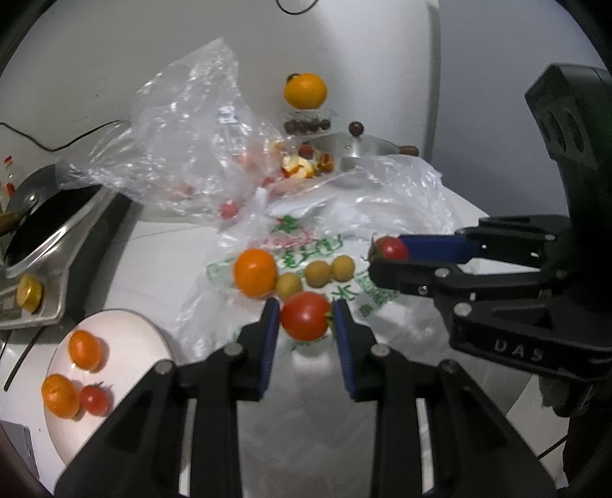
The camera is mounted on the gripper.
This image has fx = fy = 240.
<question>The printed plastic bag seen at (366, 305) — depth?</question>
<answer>Approx. 21.1 centimeters.</answer>
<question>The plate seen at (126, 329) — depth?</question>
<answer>Approx. 15.9 centimeters.</answer>
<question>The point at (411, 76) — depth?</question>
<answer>Approx. 59.1 centimeters.</answer>
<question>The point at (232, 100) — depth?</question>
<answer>Approx. 28.8 centimeters.</answer>
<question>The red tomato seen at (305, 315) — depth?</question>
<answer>Approx. 11.4 centimeters.</answer>
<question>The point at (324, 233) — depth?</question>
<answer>Approx. 26.8 centimeters.</answer>
